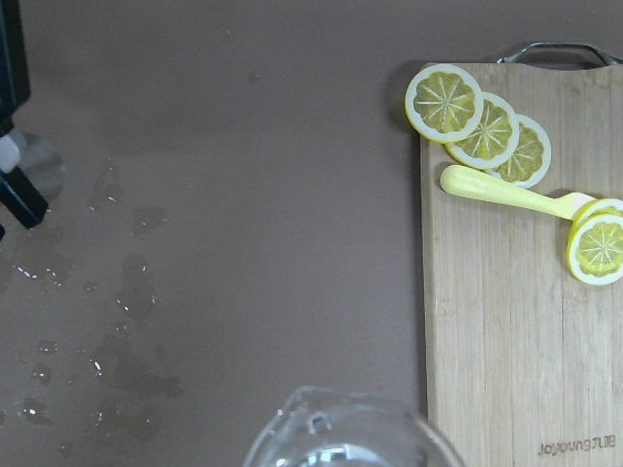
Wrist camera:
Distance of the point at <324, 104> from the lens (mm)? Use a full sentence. The point at <324, 104> is at a depth of 392 mm.
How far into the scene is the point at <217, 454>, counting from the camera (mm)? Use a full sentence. From the viewpoint of this photo, the point at <217, 454> is 382 mm away.
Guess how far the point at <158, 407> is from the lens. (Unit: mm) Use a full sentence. The distance between the camera and the point at <158, 407> comes out to 373 mm.
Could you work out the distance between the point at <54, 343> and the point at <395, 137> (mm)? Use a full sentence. A straight line from the point at <54, 343> to the point at <395, 137> would be 295 mm long.
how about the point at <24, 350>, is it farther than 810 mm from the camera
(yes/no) No
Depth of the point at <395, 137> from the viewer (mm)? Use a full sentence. The distance between the camera and the point at <395, 137> comes out to 402 mm.
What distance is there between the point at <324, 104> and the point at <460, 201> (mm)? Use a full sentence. Measured in 3D, the distance from the point at <324, 104> to the point at <460, 201> is 128 mm.
